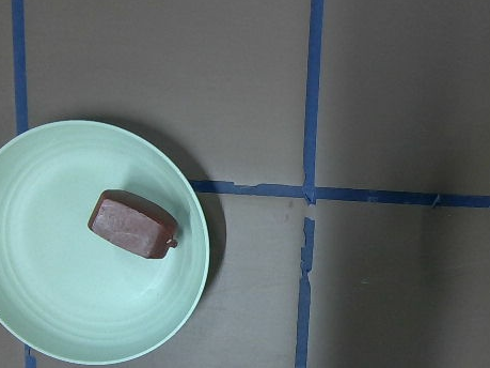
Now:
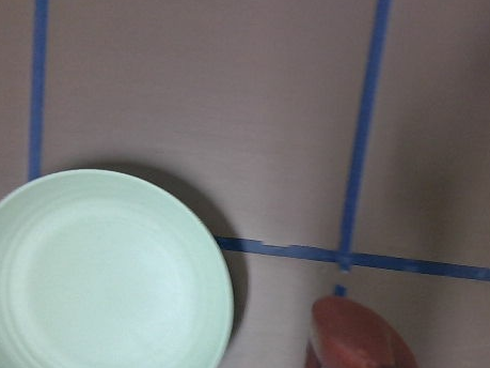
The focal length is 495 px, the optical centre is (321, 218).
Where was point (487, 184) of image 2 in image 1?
[437, 114]
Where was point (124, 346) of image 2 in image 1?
[115, 286]
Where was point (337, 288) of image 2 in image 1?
[306, 221]
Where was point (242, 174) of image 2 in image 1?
[211, 121]
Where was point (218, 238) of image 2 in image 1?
[192, 181]
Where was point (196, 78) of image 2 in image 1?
[162, 34]
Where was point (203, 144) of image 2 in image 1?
[172, 95]
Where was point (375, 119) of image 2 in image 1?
[328, 60]
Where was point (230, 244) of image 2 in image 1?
[203, 186]
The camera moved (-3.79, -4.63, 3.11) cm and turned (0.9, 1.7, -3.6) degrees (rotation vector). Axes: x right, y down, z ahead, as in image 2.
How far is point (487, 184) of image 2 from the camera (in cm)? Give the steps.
Match in image 1: (437, 114)
Lens distortion: small
With the camera's turn undone = (437, 114) rotated by (-0.9, -1.7, 3.6) degrees = (427, 130)
Disparity in x = 427 − 487 = -60 px
Pixels from centre = 427 − 321 = 106 px
Depth = (focal length × move right − pixels from centre × move ahead) / disparity = (495 × (-3.79) − 106 × 3.11) / (-60) = (-1876.05 − 329.66) / (-60) = -2205.71 / (-60) = 36.8 cm
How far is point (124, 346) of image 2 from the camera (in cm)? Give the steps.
Match in image 1: (115, 286)
Lens distortion: small
With the camera's turn undone = (115, 286) rotated by (-0.9, -1.7, 3.6) degrees = (93, 281)
Disparity in y = 281 − 346 = -65 px
Pixels from centre = 281 − 218 = 63 px
Depth = (focal length × move down − pixels from centre × move ahead) / disparity = (495 × (-4.63) − 63 × 3.11) / (-65) = (-2291.85 − 195.93) / (-65) = -2487.78 / (-65) = 38.3 cm
